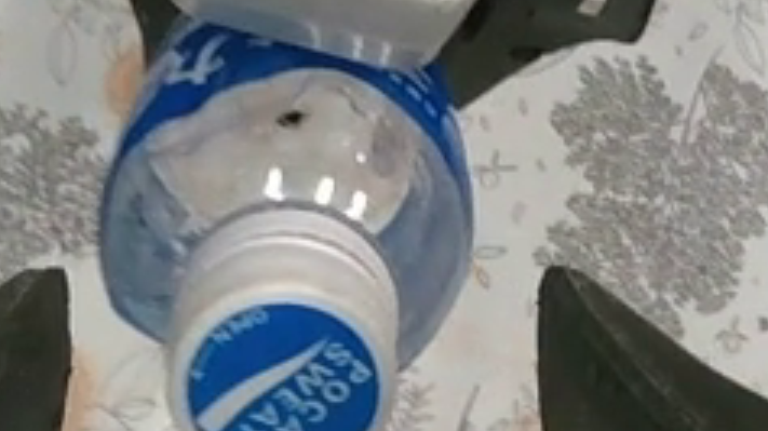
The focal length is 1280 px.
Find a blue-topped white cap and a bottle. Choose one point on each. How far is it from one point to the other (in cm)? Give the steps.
Blue-topped white cap: pixel (286, 315), depth: about 15.7 cm
Bottle: pixel (286, 196), depth: about 17.5 cm
Gap across the image: about 1.4 cm
Depth gap = 17.5 - 15.7 = 1.8 cm
Total distance = sqrt(gap across the image^2 + depth gap^2) = sqrt(1.4^2 + 1.8^2) = 2.3 cm
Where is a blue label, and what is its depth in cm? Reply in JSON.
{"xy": [286, 384], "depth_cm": 15.8}
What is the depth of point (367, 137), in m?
0.180
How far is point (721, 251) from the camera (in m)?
0.444
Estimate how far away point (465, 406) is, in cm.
41.4
